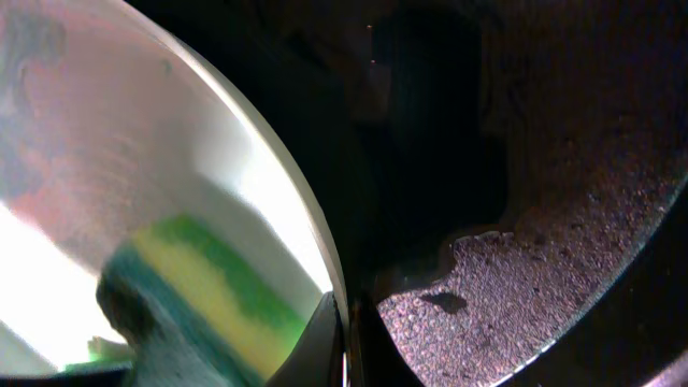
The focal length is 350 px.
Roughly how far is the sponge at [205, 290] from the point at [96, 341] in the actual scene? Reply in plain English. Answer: The distance from the sponge at [205, 290] to the point at [96, 341] is 7.3 centimetres.
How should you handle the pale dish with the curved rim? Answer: Grip it gently but securely by the rim, as it may be slippery or breakable.
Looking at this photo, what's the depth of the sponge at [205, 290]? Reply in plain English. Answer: In this image, the depth of the sponge at [205, 290] is roughly 13.1 centimetres.
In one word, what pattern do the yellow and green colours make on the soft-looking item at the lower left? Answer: Stripes
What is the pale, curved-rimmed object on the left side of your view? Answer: A white plate or bowl
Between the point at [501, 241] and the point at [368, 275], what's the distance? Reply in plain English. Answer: Measured in 3D, the distance from the point at [501, 241] to the point at [368, 275] is 4.2 centimetres.
